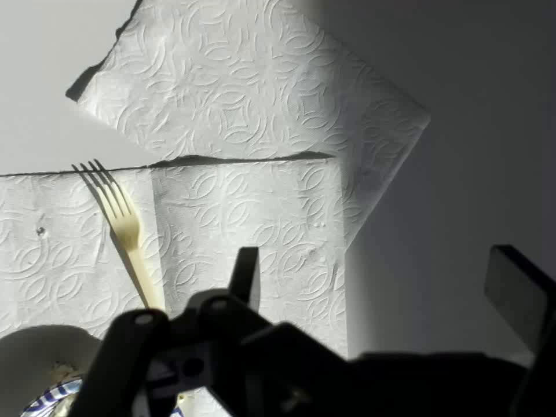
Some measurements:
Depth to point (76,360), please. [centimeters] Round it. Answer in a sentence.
The camera is separated from point (76,360) by 40 centimeters.
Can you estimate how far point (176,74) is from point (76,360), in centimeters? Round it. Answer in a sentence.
Point (76,360) and point (176,74) are 28 centimeters apart.
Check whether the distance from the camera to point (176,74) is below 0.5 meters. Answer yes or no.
yes
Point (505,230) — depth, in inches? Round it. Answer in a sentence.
Relative to the camera, point (505,230) sits at a depth of 18 inches.
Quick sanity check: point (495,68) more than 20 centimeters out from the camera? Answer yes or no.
yes
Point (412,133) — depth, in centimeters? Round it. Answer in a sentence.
The z-distance from the camera to point (412,133) is 43 centimeters.
